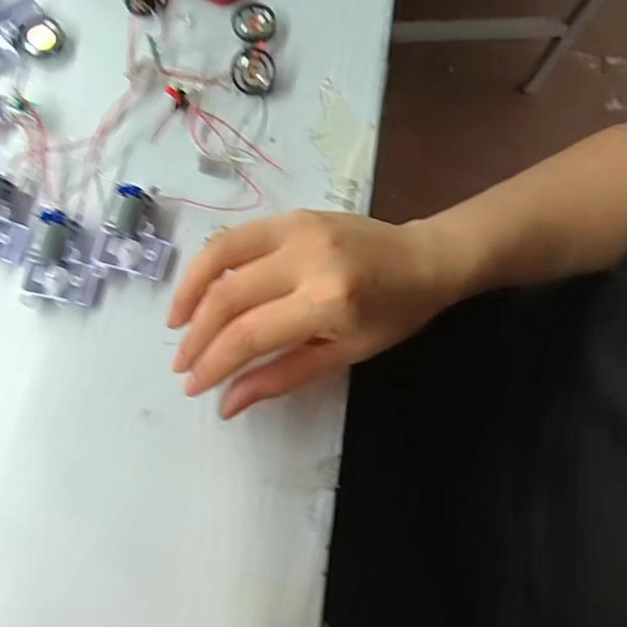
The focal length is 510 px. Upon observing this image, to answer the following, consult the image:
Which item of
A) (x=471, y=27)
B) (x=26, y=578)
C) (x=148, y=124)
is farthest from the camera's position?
(x=471, y=27)

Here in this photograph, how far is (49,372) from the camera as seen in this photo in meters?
0.267

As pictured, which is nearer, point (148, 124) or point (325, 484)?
point (325, 484)

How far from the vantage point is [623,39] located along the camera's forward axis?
138.7 centimetres

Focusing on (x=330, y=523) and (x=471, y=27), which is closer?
(x=330, y=523)

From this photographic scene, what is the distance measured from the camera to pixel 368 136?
0.965 ft

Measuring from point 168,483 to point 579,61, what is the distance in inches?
46.67

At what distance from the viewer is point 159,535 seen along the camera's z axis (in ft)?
0.844

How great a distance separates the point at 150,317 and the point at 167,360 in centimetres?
2.5

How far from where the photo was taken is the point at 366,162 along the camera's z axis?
0.955 ft

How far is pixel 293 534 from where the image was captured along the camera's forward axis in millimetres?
258

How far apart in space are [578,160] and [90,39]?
1.044ft

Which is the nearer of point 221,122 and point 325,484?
point 325,484

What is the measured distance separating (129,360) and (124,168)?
4.40 inches

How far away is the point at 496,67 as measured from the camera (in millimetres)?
1050

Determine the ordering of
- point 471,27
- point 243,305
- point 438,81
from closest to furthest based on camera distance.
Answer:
point 243,305, point 471,27, point 438,81

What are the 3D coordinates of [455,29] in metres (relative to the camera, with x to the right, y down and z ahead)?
(0.255, -0.515, 0.906)

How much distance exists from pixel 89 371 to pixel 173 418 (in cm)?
5.2

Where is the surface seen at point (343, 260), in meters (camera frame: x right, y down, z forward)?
(0.012, -0.023, 0.215)

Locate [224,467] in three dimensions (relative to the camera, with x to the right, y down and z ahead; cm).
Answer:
(-4.5, 7.6, 26.1)

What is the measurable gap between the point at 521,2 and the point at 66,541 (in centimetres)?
137.6

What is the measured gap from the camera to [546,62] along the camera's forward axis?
3.435 ft

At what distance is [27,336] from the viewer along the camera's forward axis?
0.882ft
